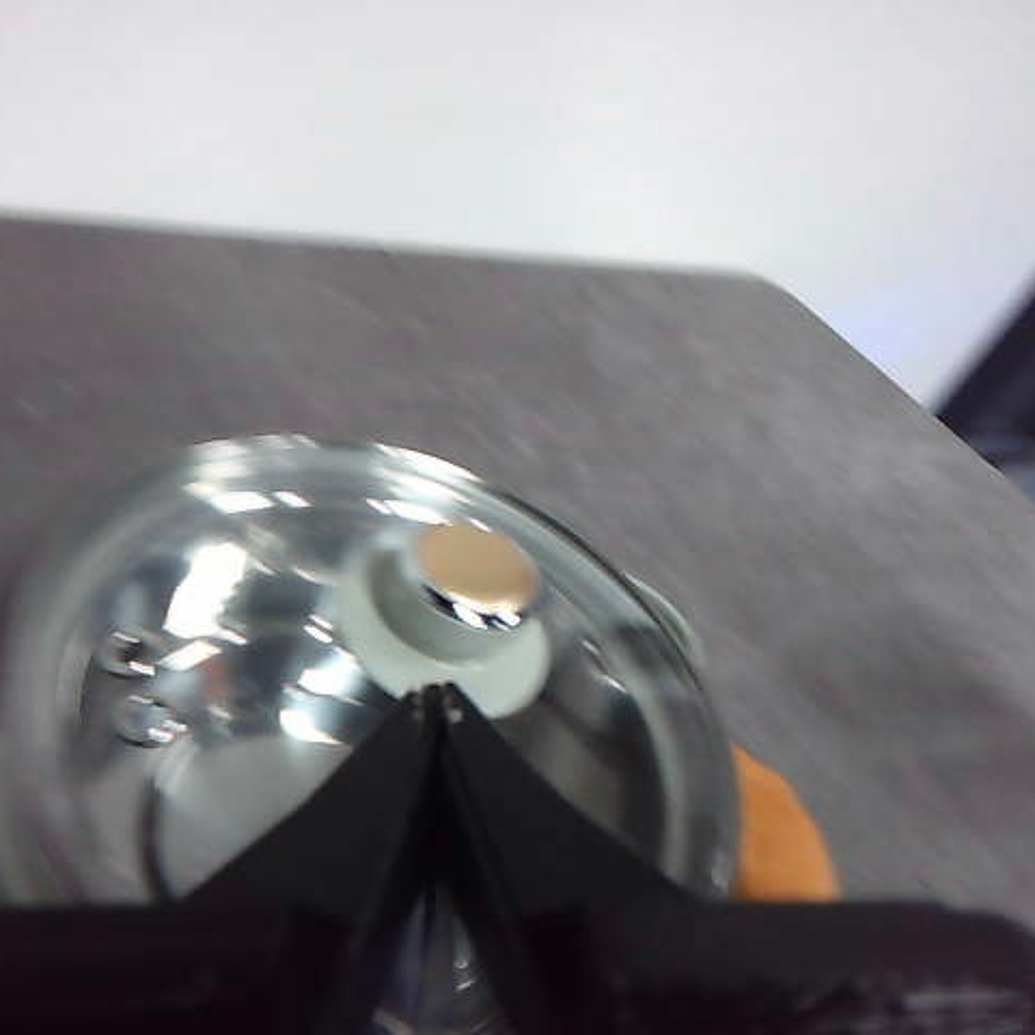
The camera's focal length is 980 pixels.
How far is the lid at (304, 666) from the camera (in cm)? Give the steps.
Physical size: about 24.4 cm
Edges: (4, 671), (687, 661)
Apparent size = sqrt((687 - 4)^2 + (671 - 661)^2) = 683 px
Distance from the camera = focal length * physical size / apparent size = 980 * 24.4 / 683 = 35.0 cm
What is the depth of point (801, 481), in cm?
82.9
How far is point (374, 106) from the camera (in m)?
0.785
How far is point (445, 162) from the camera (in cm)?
85.8
